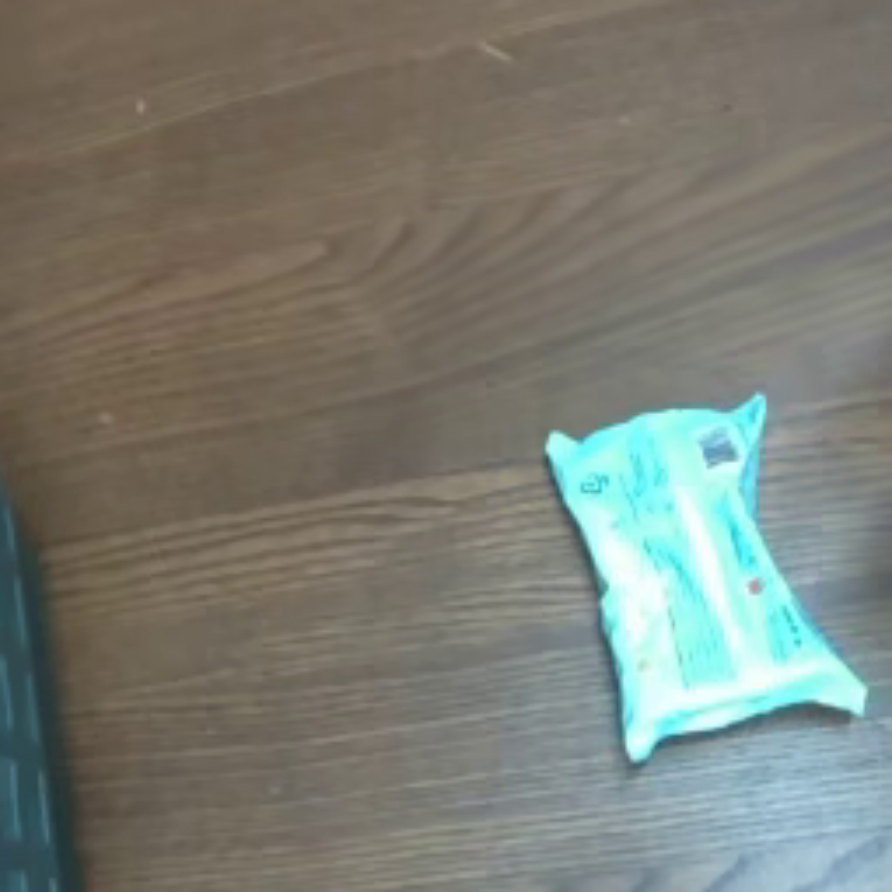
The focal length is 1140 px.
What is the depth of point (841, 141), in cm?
47.8
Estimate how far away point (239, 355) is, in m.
0.489
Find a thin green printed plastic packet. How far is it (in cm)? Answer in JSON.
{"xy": [722, 652], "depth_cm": 38.9}
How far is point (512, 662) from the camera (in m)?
0.426
